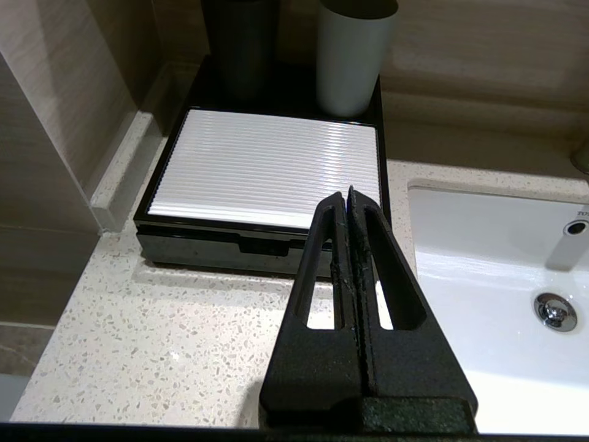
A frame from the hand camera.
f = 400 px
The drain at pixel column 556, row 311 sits 52.3 cm from the camera.
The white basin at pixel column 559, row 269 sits 55.3 cm from the camera.
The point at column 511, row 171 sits 48.3 cm from the camera.
